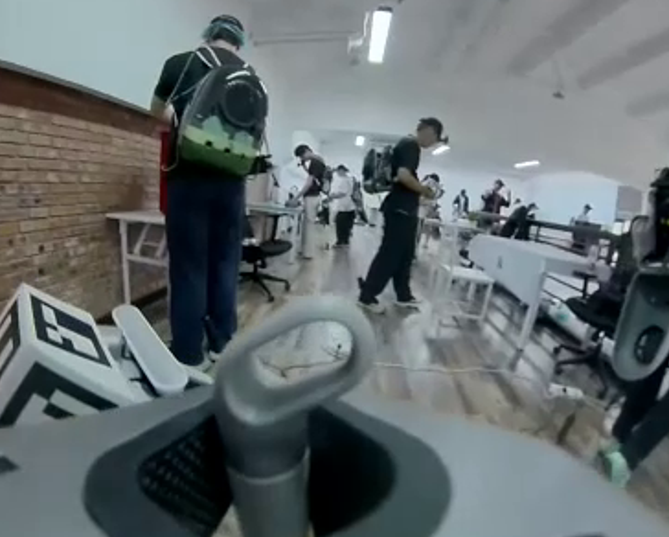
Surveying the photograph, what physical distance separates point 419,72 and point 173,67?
4.147 m

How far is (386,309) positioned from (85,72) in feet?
9.132

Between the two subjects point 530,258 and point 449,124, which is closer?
point 530,258

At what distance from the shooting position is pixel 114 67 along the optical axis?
970mm

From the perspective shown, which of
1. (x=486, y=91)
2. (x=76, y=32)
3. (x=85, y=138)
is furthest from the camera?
(x=486, y=91)

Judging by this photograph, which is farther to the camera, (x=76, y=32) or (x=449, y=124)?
(x=449, y=124)

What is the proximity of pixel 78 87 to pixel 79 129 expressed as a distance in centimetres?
23.0

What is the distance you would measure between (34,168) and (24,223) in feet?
0.873

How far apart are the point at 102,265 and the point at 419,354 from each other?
2.160 m

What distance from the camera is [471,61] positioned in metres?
3.396

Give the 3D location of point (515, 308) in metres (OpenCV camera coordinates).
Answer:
(2.080, 0.476, 3.041)

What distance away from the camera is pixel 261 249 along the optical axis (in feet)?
7.340

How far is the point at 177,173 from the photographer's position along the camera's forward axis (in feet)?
3.262

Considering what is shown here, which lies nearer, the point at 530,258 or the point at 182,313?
the point at 182,313

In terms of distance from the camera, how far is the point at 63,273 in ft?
3.453

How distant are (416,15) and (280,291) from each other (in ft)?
11.601

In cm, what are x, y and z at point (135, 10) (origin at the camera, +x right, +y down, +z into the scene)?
(-106.5, -146.9, 91.6)

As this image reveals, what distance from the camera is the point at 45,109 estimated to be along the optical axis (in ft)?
2.325

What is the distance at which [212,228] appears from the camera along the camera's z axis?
1.178 meters

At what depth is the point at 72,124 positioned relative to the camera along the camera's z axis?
886mm

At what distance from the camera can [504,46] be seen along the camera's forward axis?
118.72 inches

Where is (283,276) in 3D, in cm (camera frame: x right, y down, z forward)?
(-54.8, 9.6, 301.7)

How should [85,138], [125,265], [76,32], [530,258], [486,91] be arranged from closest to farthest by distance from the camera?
[76,32], [85,138], [125,265], [530,258], [486,91]
